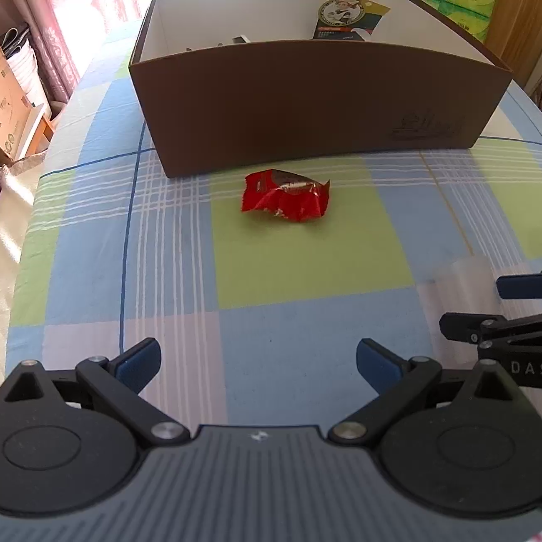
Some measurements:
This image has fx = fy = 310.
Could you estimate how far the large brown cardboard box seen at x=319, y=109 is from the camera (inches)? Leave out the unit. 8.6
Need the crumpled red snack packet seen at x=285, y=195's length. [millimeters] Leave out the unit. 64
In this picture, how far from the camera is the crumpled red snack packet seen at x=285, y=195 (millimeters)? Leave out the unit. 223
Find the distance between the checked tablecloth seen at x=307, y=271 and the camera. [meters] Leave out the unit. 0.223
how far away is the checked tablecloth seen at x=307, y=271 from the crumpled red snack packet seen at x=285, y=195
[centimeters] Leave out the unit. 5.7
